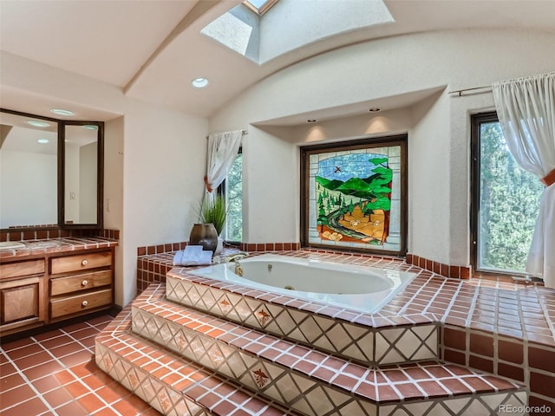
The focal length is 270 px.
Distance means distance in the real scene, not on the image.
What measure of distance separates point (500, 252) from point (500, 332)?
1.10 m

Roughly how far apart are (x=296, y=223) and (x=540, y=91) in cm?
241

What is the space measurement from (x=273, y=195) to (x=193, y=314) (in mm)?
1727

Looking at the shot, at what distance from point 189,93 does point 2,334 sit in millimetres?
2748

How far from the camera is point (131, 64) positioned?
2.53 m

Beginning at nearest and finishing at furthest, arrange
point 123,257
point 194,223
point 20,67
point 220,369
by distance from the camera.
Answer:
point 220,369
point 20,67
point 123,257
point 194,223

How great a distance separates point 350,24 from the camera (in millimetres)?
2334

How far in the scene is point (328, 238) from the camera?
130 inches

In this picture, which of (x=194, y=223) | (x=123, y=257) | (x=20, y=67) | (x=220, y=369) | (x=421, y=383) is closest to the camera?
(x=421, y=383)

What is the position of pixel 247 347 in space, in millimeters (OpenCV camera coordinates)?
(-162, 758, 1482)

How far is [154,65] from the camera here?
2525 millimetres

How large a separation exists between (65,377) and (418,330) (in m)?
2.24

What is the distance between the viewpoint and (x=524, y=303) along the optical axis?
168 centimetres

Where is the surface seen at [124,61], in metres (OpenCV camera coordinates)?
(-1.39, -1.32, 2.48)

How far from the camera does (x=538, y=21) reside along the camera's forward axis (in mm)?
1797

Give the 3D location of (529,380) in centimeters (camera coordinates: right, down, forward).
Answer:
(115, 79, 125)

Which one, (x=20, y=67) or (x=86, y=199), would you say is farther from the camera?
(x=86, y=199)

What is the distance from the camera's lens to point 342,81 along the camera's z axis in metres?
2.60

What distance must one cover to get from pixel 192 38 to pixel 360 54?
1.50m

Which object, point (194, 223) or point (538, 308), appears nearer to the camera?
point (538, 308)

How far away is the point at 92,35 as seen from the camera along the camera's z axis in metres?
2.13

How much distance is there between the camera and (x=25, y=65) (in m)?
2.20
